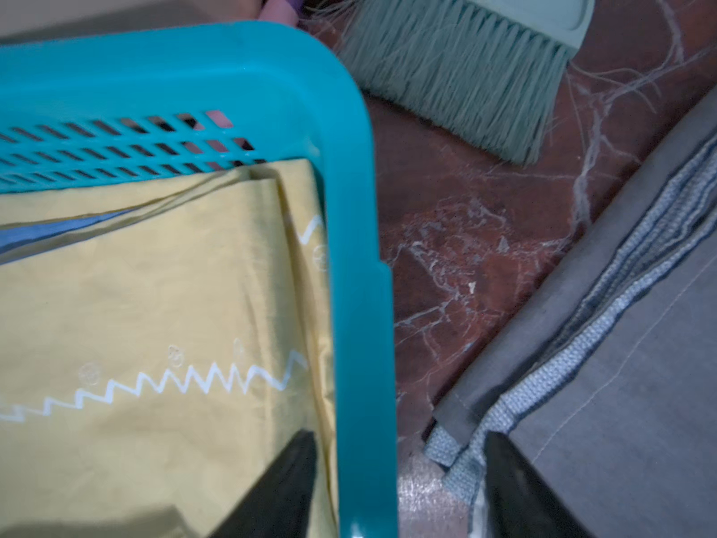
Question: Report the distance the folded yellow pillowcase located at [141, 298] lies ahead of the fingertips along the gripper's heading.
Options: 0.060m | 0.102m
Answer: 0.060m

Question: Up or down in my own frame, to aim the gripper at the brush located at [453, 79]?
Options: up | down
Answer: up

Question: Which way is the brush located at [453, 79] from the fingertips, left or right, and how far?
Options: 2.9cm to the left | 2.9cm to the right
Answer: 2.9cm to the right

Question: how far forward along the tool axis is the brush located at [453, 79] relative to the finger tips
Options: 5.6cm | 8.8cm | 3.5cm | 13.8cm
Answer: 13.8cm

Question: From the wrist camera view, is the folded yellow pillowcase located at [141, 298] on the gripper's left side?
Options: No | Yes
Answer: Yes

